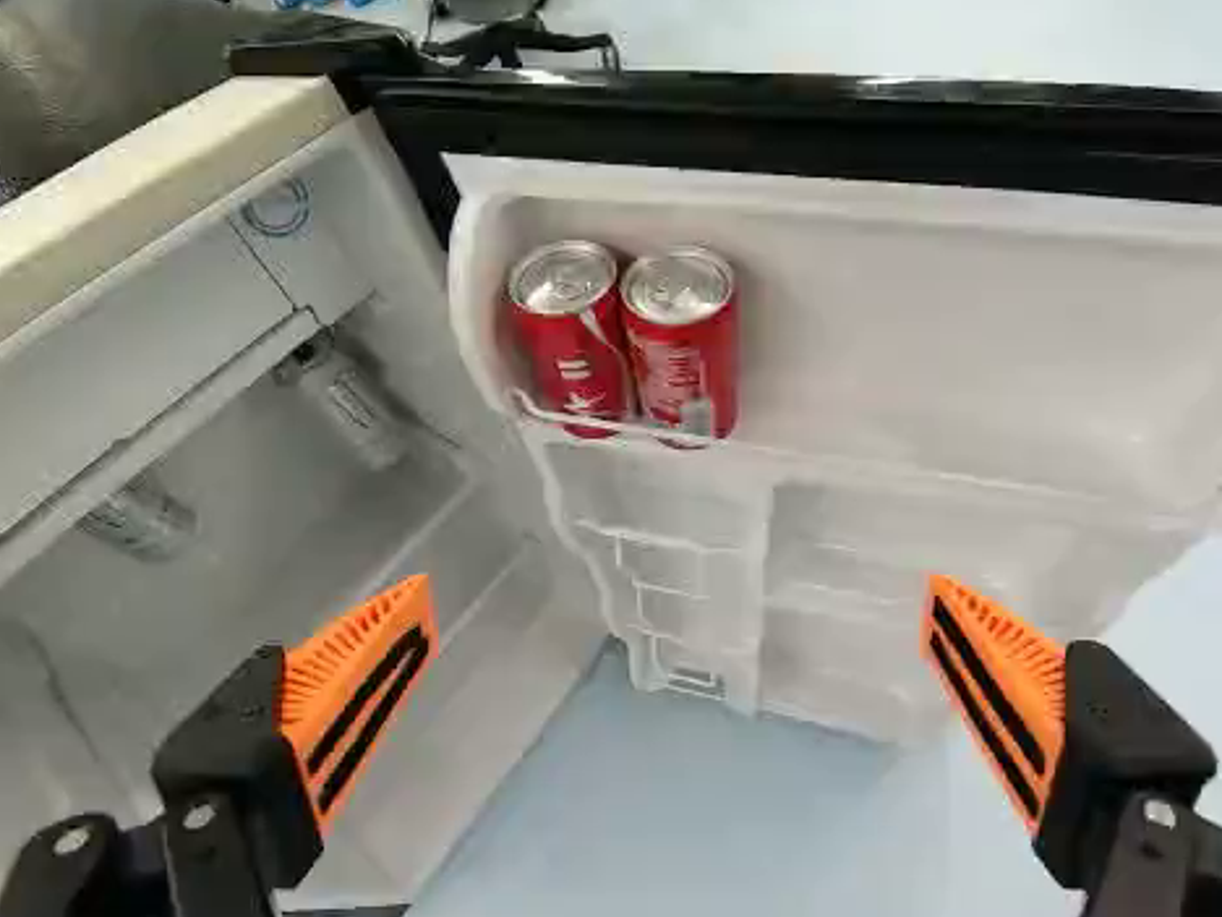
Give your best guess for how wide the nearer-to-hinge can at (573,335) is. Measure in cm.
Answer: I'd say 5.3 cm.
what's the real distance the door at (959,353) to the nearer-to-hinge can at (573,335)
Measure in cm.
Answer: Close to 19.3 cm.
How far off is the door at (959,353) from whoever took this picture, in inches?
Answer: 12.4 in or so.
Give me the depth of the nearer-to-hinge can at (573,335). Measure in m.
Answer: 0.300 m, roughly.
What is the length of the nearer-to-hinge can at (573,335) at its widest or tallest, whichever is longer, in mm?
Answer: I'd put the nearer-to-hinge can at (573,335) at 91 mm.
